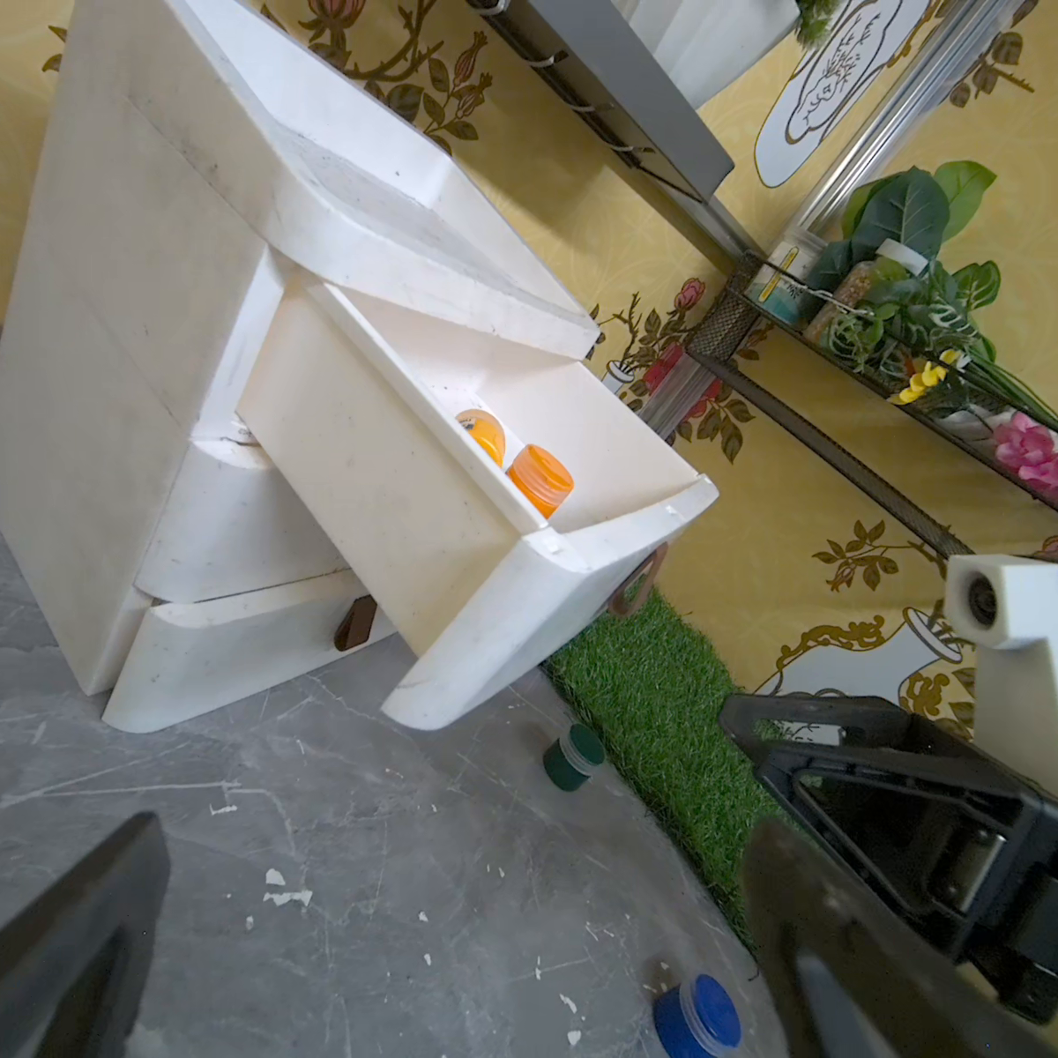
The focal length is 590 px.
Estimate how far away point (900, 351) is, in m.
0.597
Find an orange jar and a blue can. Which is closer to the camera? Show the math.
Orange jar: pixel (539, 472), depth ≈ 35.5 cm
Blue can: pixel (697, 1023), depth ≈ 31.9 cm
Compare the depths: 31.9 < 35.5
Closer: blue can
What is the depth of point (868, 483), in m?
0.633
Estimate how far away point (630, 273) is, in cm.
75.5
